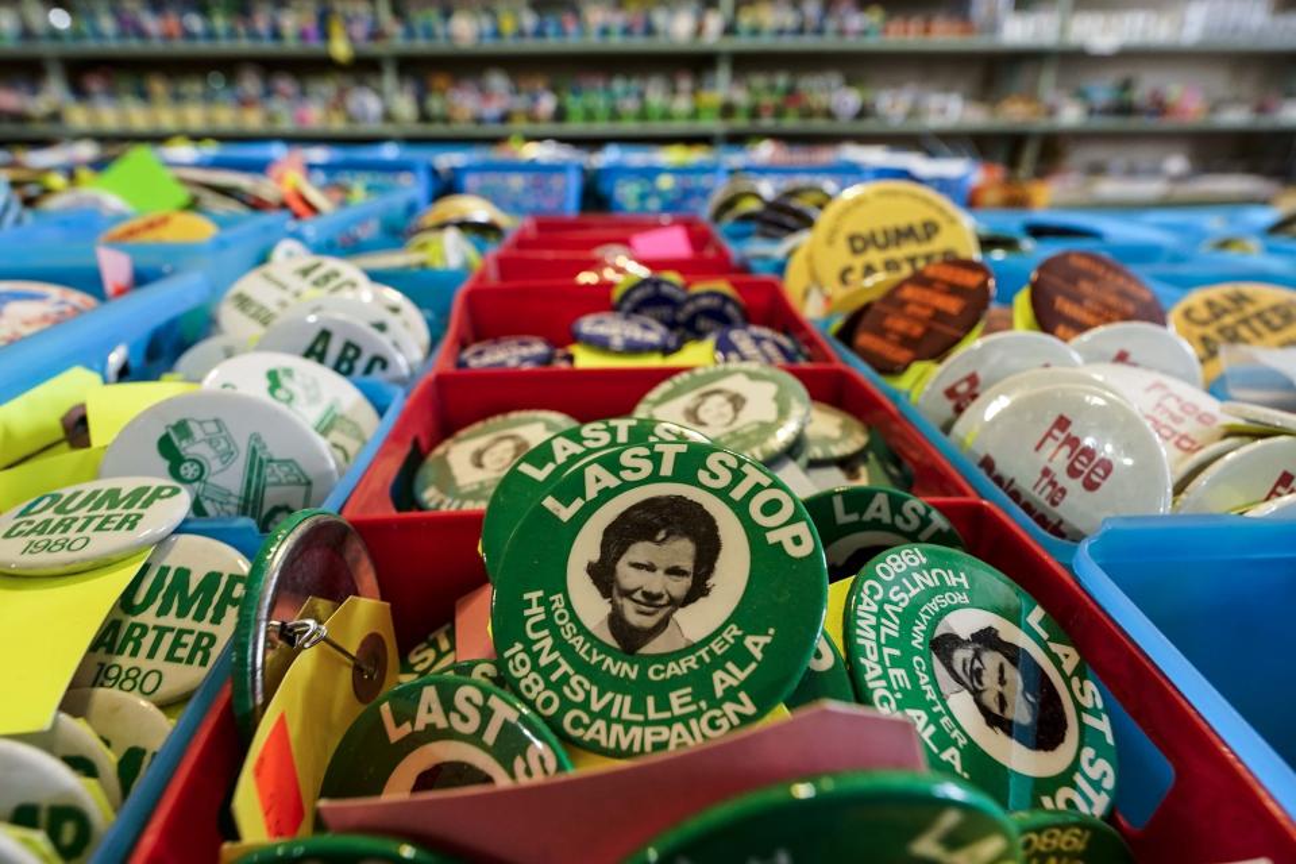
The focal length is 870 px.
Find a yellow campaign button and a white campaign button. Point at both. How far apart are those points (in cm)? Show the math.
Yellow campaign button: at (886, 234), depth: about 38.0 cm
White campaign button: at (228, 455), depth: about 21.6 cm
Offset across the image: about 22.7 cm
Depth offset = 38.0 - 21.6 = 16.4 cm
Straight-line distance = sqrt(offset across the image^2 + depth offset^2) = sqrt(22.7^2 + 16.4^2) = 28.0 cm
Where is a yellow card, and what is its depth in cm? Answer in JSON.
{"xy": [308, 726], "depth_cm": 15.8}
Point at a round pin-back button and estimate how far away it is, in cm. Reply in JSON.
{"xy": [659, 598], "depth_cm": 16.6}
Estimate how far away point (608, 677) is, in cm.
16.0
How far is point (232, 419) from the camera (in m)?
0.214
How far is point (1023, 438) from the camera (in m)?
0.220
